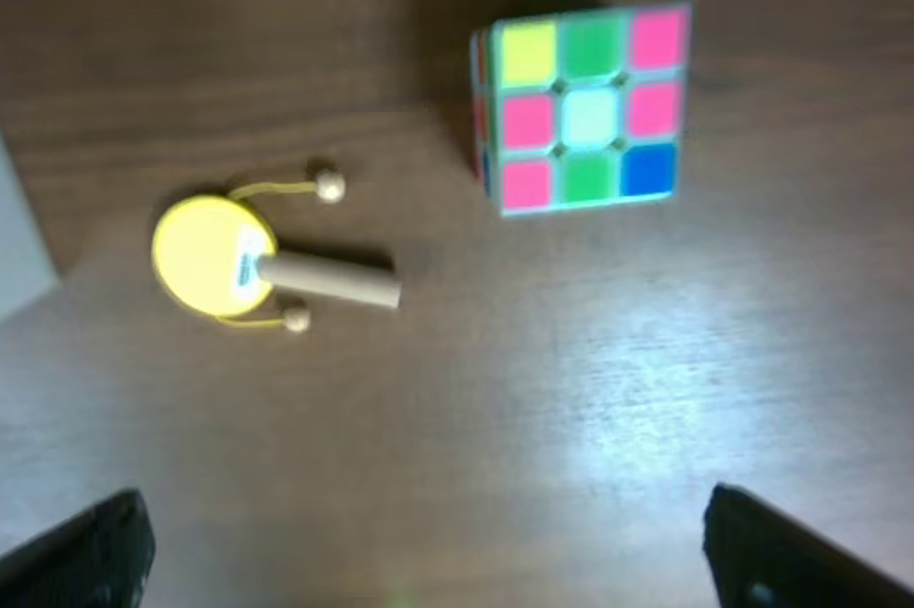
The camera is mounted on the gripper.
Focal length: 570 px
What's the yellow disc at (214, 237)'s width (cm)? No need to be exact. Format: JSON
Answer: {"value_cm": 4}
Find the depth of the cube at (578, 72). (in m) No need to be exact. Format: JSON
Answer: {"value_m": 0.17}
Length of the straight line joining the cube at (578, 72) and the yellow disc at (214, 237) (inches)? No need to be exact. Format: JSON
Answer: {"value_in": 6}
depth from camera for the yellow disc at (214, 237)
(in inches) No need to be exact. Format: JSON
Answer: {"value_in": 9}
